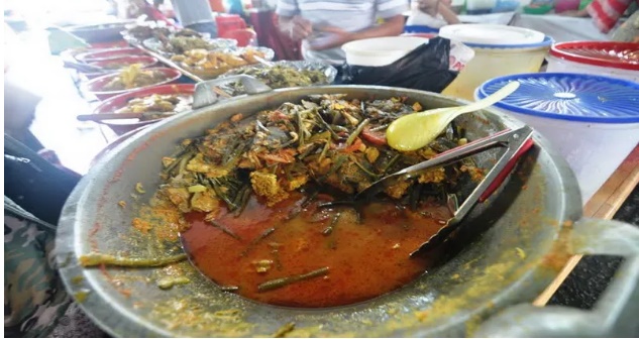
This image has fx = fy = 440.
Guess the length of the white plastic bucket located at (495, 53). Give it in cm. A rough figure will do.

23

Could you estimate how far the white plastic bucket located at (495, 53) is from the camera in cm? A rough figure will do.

80

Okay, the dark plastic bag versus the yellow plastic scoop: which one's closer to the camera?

yellow plastic scoop

